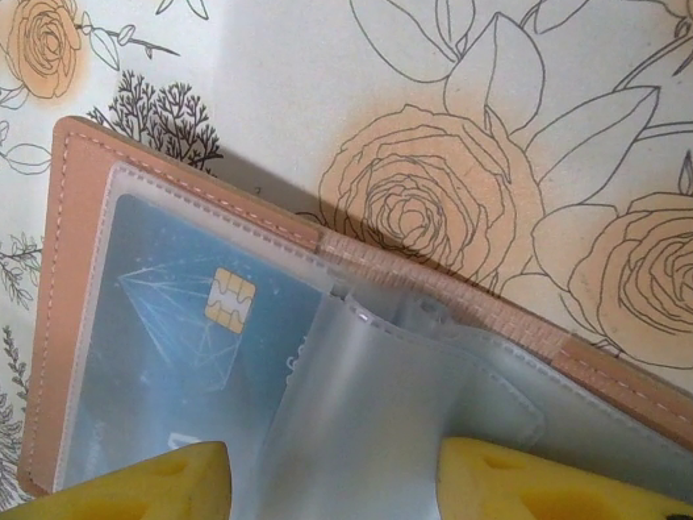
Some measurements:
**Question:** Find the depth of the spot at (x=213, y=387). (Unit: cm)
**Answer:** 10.1

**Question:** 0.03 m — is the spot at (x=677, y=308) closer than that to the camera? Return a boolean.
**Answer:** false

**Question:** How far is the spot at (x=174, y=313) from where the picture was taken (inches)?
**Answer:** 3.9

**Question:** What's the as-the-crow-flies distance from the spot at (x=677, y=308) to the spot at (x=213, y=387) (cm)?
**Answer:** 8.1

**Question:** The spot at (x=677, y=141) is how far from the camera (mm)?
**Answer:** 73

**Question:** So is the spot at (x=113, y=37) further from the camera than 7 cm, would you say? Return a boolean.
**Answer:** true

